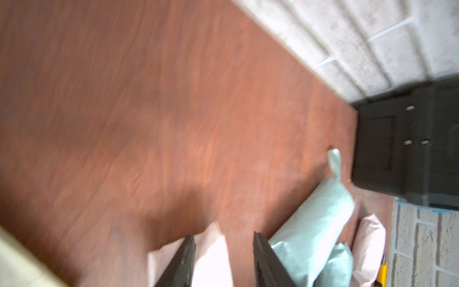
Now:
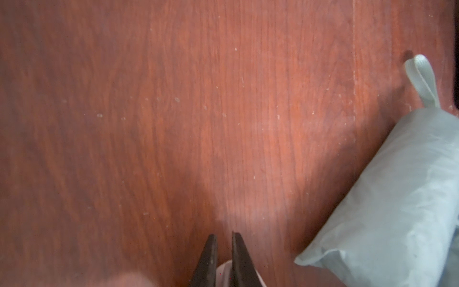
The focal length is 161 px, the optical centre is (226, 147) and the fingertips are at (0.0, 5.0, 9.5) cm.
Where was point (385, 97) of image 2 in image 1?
[317, 167]
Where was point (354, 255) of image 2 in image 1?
[290, 245]
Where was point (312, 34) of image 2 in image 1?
[288, 126]
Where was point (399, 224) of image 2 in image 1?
[311, 233]
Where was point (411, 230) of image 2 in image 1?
[315, 236]
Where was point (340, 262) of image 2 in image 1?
[284, 248]
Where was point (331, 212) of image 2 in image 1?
[283, 223]
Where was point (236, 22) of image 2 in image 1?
[257, 113]
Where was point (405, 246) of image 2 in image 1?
[311, 244]
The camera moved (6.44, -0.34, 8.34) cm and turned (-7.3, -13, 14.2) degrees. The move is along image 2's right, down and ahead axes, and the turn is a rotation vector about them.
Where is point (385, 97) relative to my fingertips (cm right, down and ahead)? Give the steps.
In image 1: (317, 167)
Lens distortion: small, but non-square pixels can throw off triangulation
Estimated depth ≈ 16.0 cm
Right of the camera ≈ 15.9 cm
Down from the camera ≈ -4.7 cm
Offset = (right, down, depth) - fingertips = (15.9, -4.7, 16.0) - (0.0, 5.0, 9.5) = (15.9, -9.7, 6.5) cm
Between the fingers? no
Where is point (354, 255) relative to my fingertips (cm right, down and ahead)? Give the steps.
In image 1: (290, 245)
Lens distortion: small, but non-square pixels can throw off triangulation
Estimated depth ≈ 10.2 cm
Right of the camera ≈ 8.2 cm
Down from the camera ≈ 6.4 cm
Offset = (right, down, depth) - fingertips = (8.2, 6.4, 10.2) - (0.0, 5.0, 9.5) = (8.2, 1.4, 0.7) cm
Between the fingers? no
